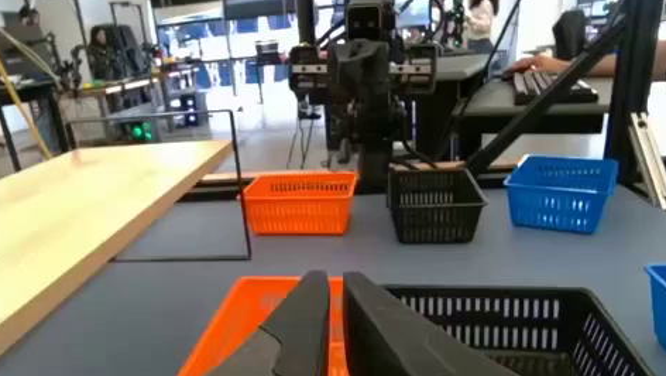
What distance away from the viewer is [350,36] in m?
0.595

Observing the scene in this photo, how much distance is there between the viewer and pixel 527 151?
0.950 meters

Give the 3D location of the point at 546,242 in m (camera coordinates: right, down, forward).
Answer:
(0.246, 0.064, 0.549)

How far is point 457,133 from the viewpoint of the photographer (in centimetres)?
108.7

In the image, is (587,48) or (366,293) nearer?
(366,293)

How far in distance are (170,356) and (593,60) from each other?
0.702m

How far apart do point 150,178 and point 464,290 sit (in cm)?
26.9

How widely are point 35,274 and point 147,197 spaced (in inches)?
4.80

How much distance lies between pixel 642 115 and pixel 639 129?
0.084 ft

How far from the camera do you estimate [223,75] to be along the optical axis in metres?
3.724

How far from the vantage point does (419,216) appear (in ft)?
1.825

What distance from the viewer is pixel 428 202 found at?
2.280ft

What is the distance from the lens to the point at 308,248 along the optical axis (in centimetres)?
57.8

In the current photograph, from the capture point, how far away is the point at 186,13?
150.18 inches

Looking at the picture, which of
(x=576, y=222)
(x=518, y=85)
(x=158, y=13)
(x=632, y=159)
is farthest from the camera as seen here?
(x=158, y=13)

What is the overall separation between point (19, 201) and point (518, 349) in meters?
0.403

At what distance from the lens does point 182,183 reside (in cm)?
36.6

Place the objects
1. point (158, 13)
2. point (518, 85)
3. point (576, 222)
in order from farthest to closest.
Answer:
point (158, 13) > point (518, 85) > point (576, 222)

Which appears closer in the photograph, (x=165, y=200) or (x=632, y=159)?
(x=165, y=200)

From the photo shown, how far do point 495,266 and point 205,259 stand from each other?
0.342 metres

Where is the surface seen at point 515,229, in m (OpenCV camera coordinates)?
(0.226, 0.053, 0.590)

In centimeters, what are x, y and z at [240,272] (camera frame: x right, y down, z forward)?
(-10.9, 9.9, 52.5)

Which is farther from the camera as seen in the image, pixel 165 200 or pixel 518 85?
pixel 518 85
